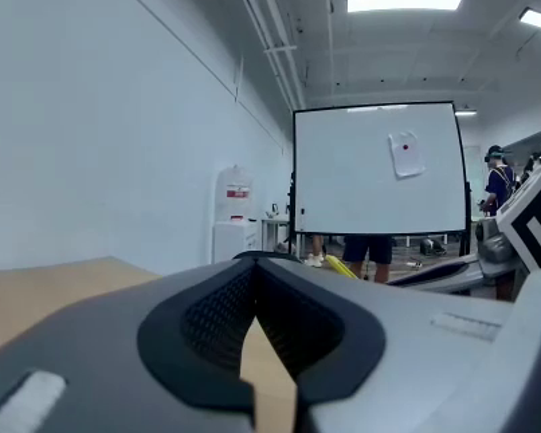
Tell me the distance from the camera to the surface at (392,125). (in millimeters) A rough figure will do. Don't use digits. One thousand ninety-seven millimetres.
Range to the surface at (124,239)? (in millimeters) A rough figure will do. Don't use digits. Eight hundred forty-three millimetres.
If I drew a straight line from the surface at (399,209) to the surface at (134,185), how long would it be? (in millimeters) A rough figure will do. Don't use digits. One thousand four hundred seventy-two millimetres.
